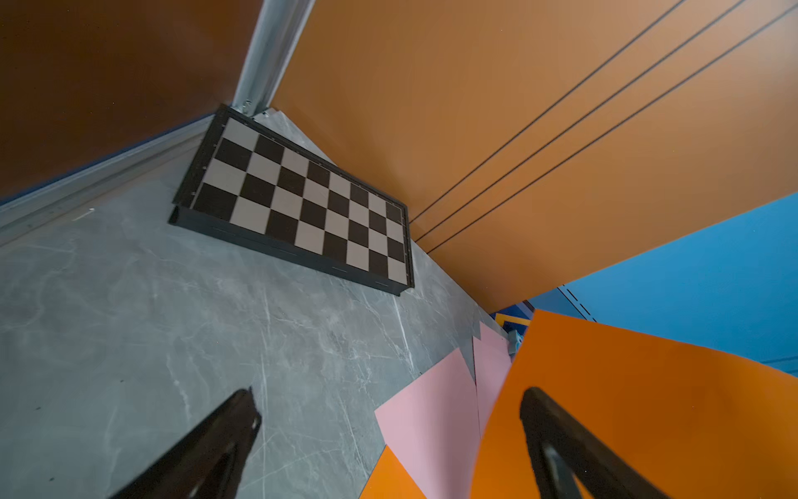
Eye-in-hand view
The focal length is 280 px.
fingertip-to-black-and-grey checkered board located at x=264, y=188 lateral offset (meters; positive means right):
-0.151
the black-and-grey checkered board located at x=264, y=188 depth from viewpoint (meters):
0.336
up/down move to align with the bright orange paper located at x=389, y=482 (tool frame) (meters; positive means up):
-0.278
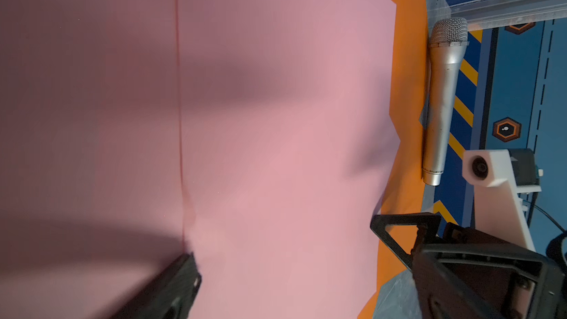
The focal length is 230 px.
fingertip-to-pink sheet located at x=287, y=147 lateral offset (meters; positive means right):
-0.011
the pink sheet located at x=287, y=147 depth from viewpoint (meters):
0.131
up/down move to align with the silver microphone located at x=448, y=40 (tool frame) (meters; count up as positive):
+0.057
